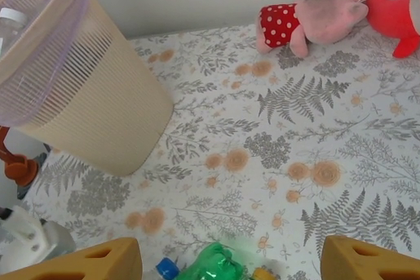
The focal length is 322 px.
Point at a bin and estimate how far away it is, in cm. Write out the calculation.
Location: (65, 96)
Edges: (0, 124), (121, 33)
Size in pixels = √((121 − 0)² + (124 − 33)²) = 151 px
Physical size ≈ 21.8 cm
Distance from the camera = focal length × physical size ÷ size in pixels = 322 × 21.8 ÷ 151 = 46.5 cm
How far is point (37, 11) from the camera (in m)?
0.553
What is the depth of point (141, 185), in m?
0.589
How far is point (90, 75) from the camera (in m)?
0.465
